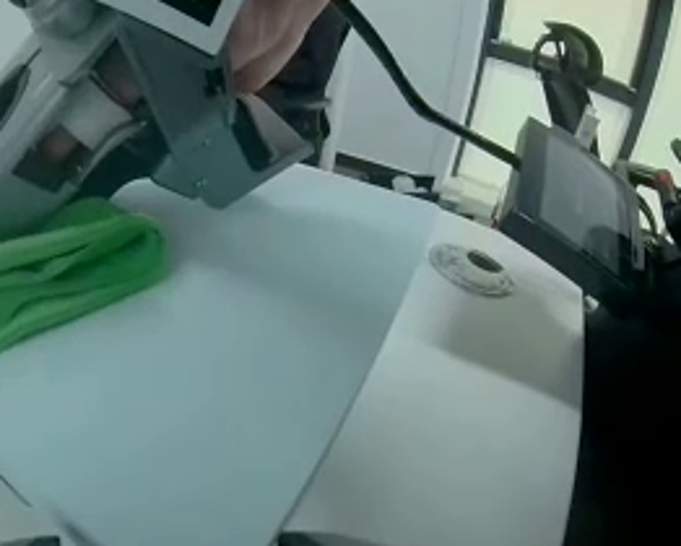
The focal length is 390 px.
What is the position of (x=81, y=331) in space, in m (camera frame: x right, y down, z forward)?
(-0.088, 0.019, 0.115)

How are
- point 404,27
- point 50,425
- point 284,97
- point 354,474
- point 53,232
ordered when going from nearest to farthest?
point 50,425, point 53,232, point 354,474, point 284,97, point 404,27

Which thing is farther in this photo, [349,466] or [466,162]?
[466,162]

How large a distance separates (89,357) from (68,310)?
21 millimetres

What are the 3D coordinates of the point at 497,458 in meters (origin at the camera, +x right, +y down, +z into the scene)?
(0.081, 0.084, 0.188)

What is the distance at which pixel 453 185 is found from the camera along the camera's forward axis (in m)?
2.599

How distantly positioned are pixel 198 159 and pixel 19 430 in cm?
13.1

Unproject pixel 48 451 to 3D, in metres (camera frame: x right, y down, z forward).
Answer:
(-0.076, 0.049, 0.078)

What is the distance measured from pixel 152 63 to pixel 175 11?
0.67 inches

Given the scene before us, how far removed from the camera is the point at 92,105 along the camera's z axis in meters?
0.109

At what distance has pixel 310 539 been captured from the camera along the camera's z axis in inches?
3.04

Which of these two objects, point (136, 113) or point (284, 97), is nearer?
point (136, 113)

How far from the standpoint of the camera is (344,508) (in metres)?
0.146

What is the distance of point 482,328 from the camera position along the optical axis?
272mm

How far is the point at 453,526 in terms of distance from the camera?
15.3cm

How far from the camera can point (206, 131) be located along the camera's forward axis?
13.5 centimetres

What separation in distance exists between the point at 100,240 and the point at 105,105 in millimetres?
50

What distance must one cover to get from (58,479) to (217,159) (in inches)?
5.65

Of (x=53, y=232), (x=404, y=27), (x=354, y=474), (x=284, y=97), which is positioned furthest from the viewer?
(x=404, y=27)

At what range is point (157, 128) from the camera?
13.6 cm

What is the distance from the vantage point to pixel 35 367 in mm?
96

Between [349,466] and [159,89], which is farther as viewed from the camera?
[349,466]

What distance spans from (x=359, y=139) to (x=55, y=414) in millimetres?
2622
